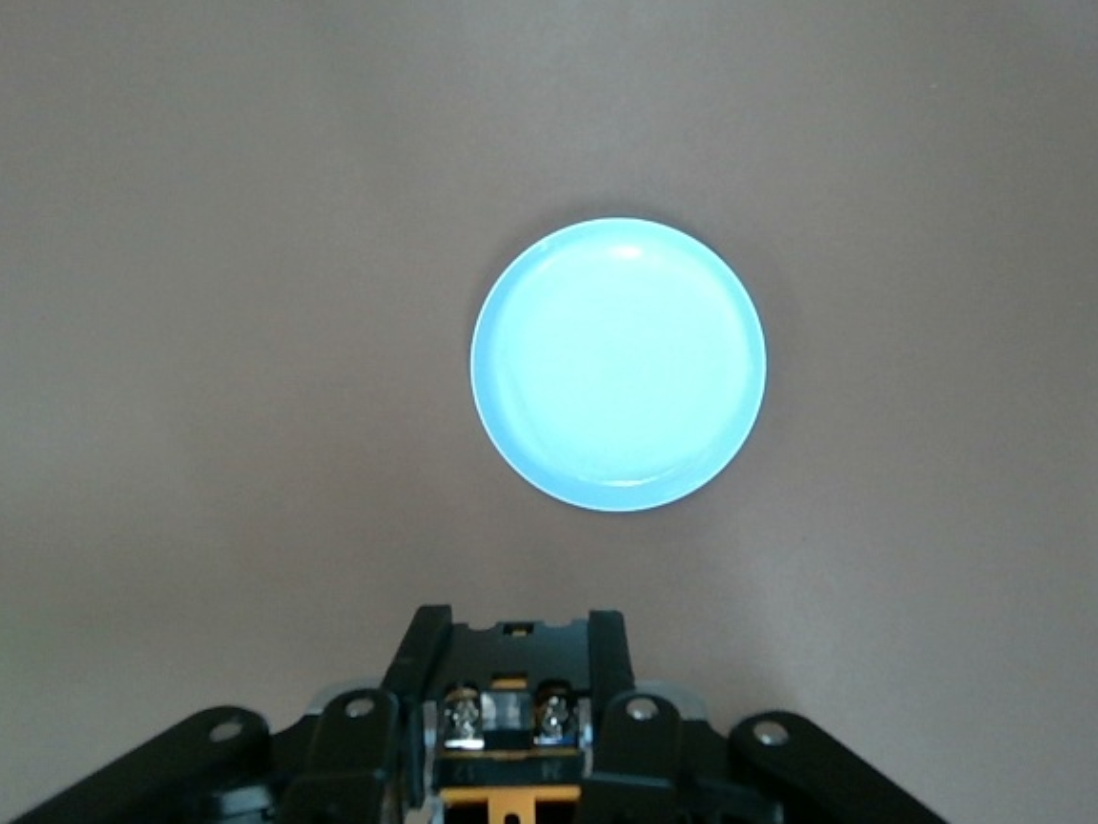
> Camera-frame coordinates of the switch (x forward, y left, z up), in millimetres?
[131, 9, -57]
